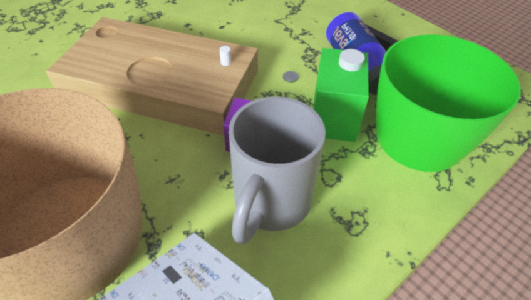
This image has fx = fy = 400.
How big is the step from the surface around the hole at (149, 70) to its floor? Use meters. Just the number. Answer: 0.004
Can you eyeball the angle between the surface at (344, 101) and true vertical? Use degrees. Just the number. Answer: 0
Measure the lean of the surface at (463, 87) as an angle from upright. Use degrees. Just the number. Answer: 10
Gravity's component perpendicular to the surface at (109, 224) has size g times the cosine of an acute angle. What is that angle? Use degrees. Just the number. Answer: 88
